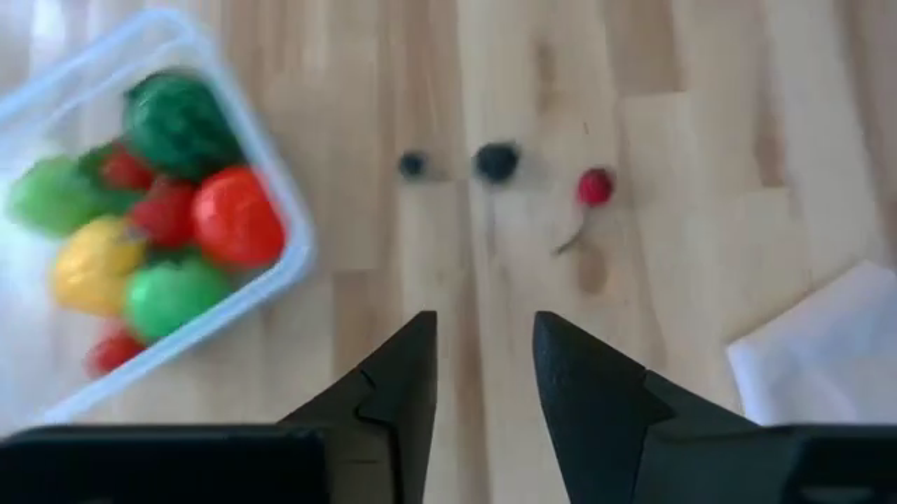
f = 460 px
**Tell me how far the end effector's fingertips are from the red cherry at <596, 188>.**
175 millimeters

